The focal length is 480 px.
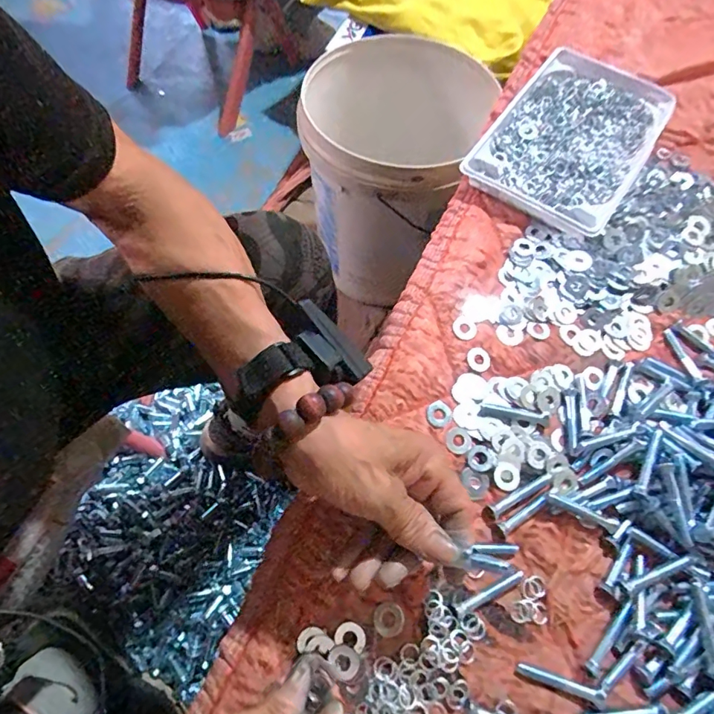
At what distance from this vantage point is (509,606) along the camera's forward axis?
342mm

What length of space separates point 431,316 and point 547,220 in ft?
0.52

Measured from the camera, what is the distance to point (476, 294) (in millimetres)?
449

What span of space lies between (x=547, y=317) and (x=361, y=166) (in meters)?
0.36

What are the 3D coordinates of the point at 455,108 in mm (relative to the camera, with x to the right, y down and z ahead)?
(162, -410, 788)

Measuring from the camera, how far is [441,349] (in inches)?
16.67

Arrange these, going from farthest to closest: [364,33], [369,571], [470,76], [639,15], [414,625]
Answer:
[364,33]
[470,76]
[639,15]
[414,625]
[369,571]

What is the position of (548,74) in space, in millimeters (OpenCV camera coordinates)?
(212, -312, 528)

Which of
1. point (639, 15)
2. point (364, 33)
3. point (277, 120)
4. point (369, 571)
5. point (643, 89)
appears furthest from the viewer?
point (277, 120)

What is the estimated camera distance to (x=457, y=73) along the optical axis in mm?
758

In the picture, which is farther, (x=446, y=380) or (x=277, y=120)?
(x=277, y=120)

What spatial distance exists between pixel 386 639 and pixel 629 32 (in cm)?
72.1

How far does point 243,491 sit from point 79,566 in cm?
23.9

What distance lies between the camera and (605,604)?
13.48 inches

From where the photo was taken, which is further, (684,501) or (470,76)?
(470,76)

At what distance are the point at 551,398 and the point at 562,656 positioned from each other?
18.9 cm

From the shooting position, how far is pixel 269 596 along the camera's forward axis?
1.141 feet

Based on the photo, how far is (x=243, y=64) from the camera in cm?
102.5

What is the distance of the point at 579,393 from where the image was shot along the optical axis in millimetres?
408

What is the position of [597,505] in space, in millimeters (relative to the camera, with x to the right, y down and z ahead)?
(186, 115, 370)

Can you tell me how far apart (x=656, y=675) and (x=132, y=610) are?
0.62 m

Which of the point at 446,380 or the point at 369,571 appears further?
the point at 446,380

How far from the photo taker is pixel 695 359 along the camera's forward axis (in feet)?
1.37
